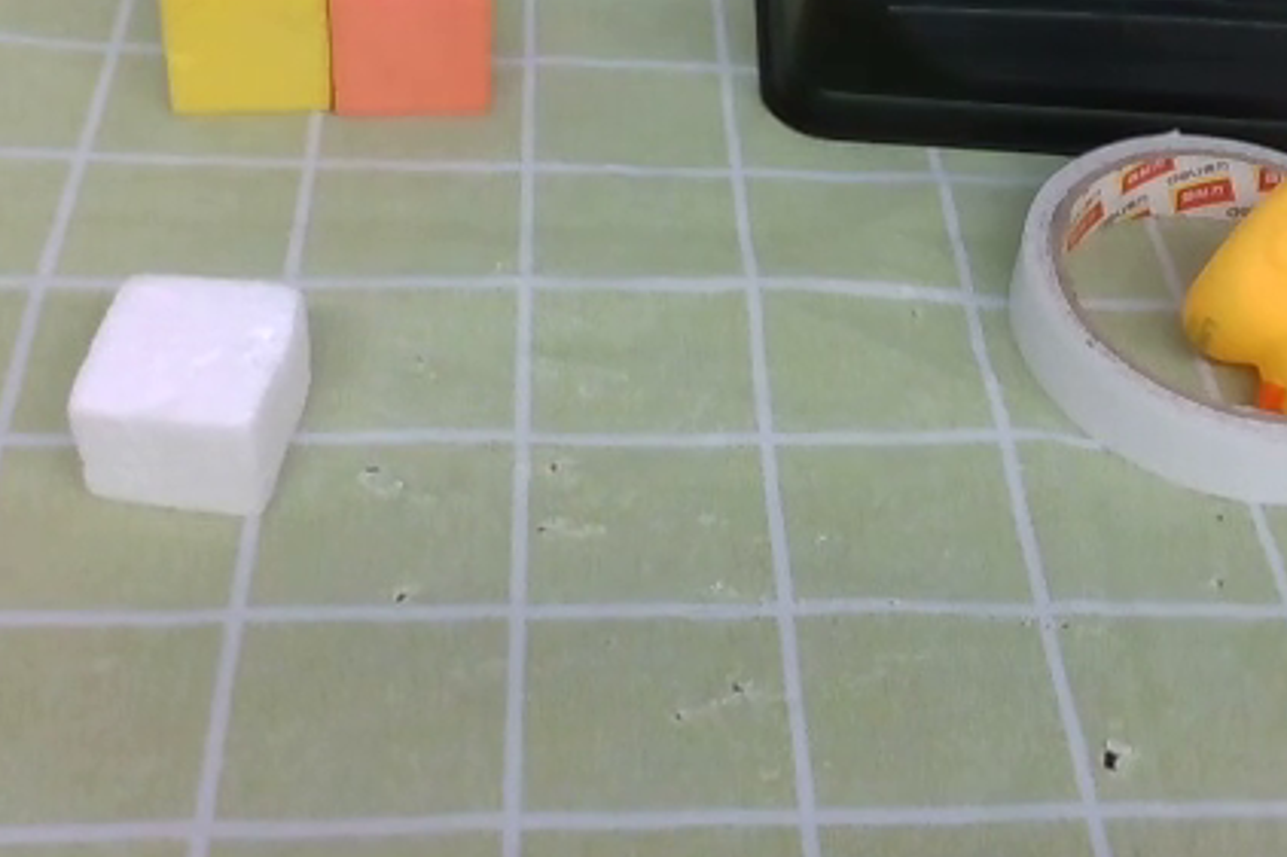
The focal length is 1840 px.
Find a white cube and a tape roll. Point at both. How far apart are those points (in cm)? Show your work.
White cube: at (193, 385), depth ≈ 34.2 cm
Tape roll: at (1221, 446), depth ≈ 37.8 cm
Offset in the image plane ≈ 20.0 cm
Depth offset = 37.8 - 34.2 = 3.6 cm
Straight-line distance = √(offset in the image plane² + depth offset²) = √(20.0² + 3.6²) = 20.3 cm
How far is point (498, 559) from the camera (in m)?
0.355
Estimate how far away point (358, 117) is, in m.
0.454
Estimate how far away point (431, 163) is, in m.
0.446
